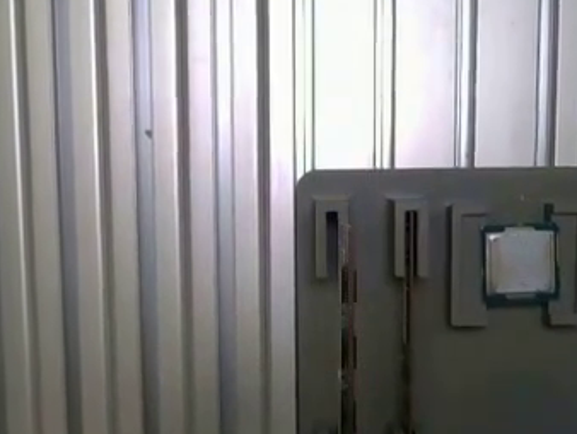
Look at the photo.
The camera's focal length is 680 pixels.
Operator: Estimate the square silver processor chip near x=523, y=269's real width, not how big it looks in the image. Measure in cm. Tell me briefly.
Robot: About 3.3 cm, judging by the image.
